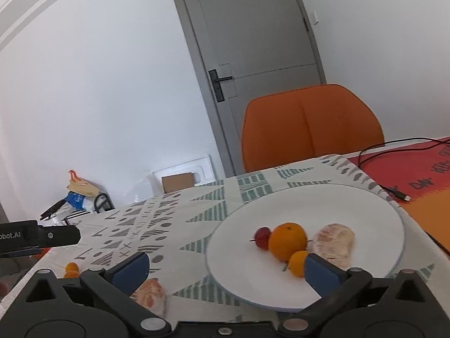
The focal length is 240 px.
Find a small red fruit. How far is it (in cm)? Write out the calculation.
Pixel: (262, 237)
Edges: (259, 248), (264, 227)
Apparent size = √((264 − 259)² + (248 − 227)²) = 22 px
Real size ≈ 2.5 cm
Depth = focal length × real size / apparent size = 240 × 2.5 / 22 = 27.3 cm
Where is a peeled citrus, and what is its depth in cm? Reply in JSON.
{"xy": [335, 240], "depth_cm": 23.1}
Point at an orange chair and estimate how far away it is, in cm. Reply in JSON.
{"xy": [311, 124], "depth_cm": 75.8}
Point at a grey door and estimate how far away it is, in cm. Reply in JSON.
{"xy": [257, 40], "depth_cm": 143.1}
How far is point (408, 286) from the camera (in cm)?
6.6
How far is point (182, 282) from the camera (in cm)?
26.8
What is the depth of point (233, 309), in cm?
21.4
